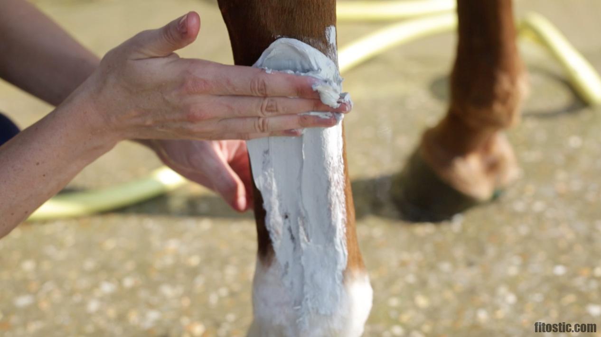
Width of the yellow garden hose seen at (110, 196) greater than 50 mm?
no
